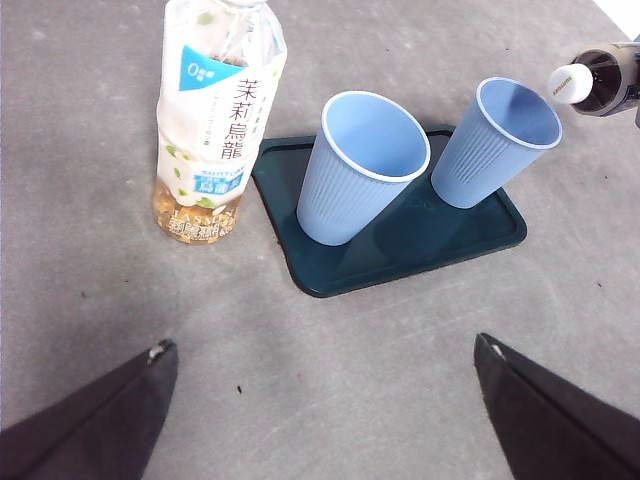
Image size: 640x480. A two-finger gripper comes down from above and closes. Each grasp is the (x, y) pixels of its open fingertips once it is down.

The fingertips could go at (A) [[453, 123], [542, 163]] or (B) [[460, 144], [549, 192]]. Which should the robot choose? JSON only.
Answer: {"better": "A", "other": "slips"}

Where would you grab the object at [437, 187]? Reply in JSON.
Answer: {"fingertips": [[455, 111], [541, 161]]}

